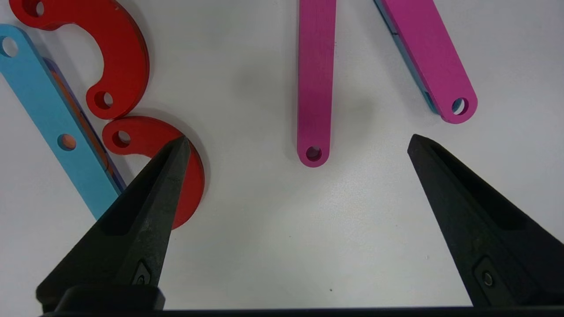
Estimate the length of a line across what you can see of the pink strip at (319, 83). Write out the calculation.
Real size ≈ 1.8 cm
Edges: (298, 83), (332, 83)
Size in pixels = 332 - 298 = 34 px
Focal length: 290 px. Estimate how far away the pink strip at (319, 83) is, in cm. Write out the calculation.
Depth = focal length * real size / size in pixels = 290 * 1.8 / 34 = 15.4 cm
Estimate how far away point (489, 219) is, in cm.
7.7
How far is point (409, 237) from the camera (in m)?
0.188
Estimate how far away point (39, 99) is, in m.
0.144
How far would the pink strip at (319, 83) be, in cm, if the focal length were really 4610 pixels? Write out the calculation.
Depth = focal length * real size / size in pixels = 4610 * 1.8 / 34 = 244.1 cm
